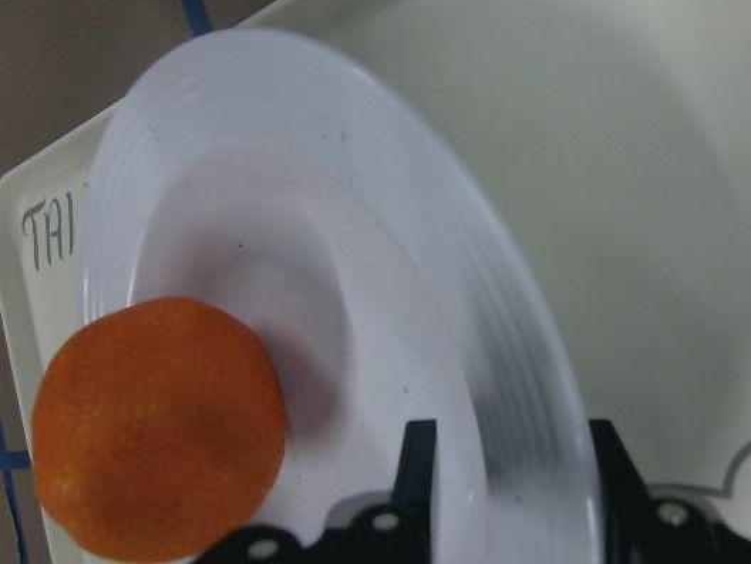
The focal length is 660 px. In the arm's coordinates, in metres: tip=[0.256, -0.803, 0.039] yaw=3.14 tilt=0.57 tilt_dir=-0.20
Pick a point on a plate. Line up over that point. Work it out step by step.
Plate: pixel (270, 187)
Spot straight below the gripper: (558, 426)
Offset right in the picture ≈ -0.079 m
Offset up in the picture ≈ 0.070 m
Picture right, in the arm's axes = (cos(yaw), sin(yaw)) = (cos(3.14), sin(3.14)) = (-1.000, 0.002)
Picture up, in the arm's axes = (-sin(yaw), cos(yaw)) = (-0.002, -1.000)
Move = offset right · picture right + offset up · picture up = -0.079 · (-1.000, 0.002) + 0.070 · (-0.002, -1.000) = (0.079, -0.070) m
Goal = tip + move = (0.256, -0.803) + (0.079, -0.070) = (0.335, -0.873) m
Length of the move = √(0.079² + (-0.070)²) = 0.106 m
Lined up before moving (within 0.02 m)? 0.106 ≥ 0.02, so no
